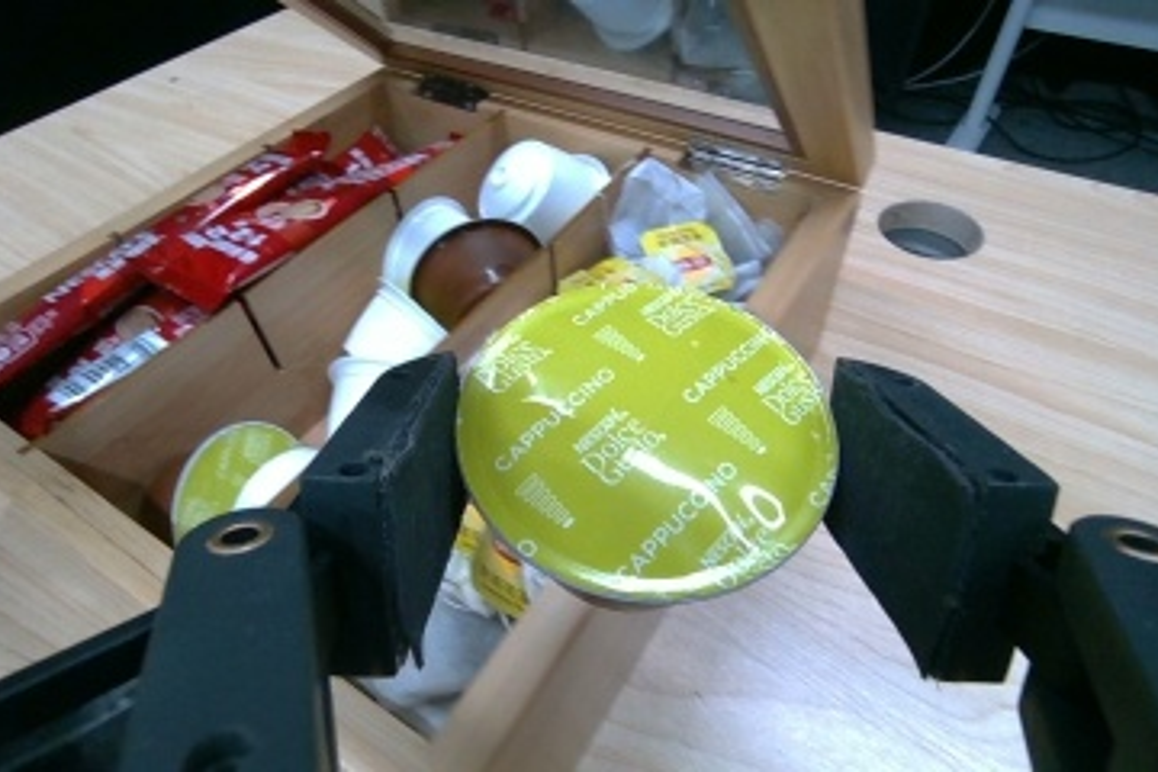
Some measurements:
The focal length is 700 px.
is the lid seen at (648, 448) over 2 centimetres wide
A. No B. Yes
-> B
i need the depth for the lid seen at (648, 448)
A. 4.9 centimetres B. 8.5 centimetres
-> B
